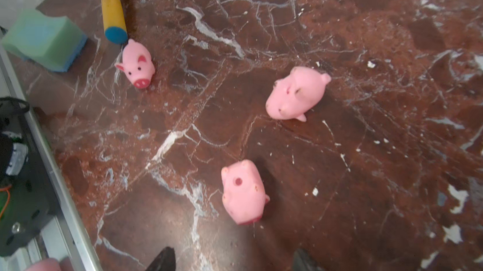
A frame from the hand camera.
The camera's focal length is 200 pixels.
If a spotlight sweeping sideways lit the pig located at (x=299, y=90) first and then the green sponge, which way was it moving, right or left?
Left.
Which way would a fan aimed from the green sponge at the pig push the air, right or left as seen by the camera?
Right.
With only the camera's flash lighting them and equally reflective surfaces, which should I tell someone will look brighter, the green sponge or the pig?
The pig.
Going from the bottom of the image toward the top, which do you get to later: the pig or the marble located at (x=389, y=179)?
The pig.
